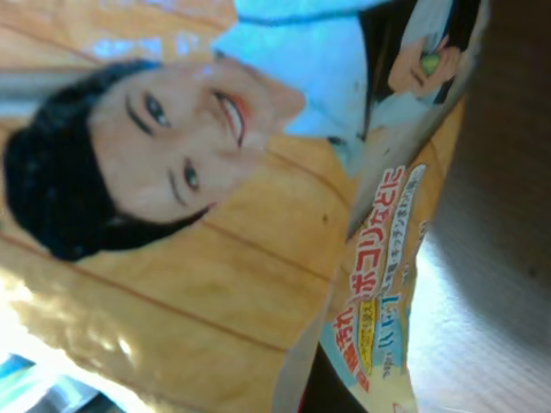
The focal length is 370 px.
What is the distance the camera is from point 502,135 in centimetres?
11.7

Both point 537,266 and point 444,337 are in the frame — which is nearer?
point 537,266

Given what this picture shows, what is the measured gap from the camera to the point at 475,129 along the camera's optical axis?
121mm

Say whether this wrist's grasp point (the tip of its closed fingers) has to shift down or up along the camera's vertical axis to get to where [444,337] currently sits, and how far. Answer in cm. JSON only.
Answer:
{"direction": "down", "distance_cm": 2.9}

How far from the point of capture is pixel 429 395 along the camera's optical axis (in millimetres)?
218

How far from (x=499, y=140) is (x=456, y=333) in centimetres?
10.1

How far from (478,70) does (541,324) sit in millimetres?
100

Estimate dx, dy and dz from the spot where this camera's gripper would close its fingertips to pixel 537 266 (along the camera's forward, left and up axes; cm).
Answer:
(3.7, -9.5, 1.4)

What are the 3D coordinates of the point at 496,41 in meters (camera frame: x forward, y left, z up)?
(0.105, -0.061, 0.046)

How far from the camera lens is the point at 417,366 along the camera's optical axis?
0.693 feet

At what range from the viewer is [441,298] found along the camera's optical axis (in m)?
0.171

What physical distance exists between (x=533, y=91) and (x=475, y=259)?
68 mm

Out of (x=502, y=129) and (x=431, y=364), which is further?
(x=431, y=364)

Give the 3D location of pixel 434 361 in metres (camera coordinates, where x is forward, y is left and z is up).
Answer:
(0.199, -0.083, -0.082)

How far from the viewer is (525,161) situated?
11.7cm

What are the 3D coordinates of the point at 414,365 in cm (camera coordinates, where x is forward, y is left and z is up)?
(21.2, -7.8, -8.9)

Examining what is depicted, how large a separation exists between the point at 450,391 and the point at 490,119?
156 mm

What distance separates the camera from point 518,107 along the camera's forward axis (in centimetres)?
11.0

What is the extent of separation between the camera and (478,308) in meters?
0.160

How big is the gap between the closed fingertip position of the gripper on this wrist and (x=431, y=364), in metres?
0.147

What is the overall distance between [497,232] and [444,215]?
0.060 feet

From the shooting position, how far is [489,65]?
109 millimetres

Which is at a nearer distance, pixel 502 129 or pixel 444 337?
pixel 502 129
